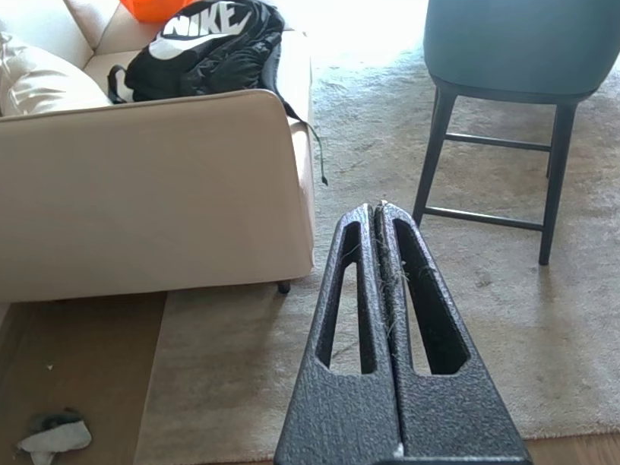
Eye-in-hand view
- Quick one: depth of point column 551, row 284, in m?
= 1.29
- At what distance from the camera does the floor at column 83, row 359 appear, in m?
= 1.32
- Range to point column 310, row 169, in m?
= 1.23
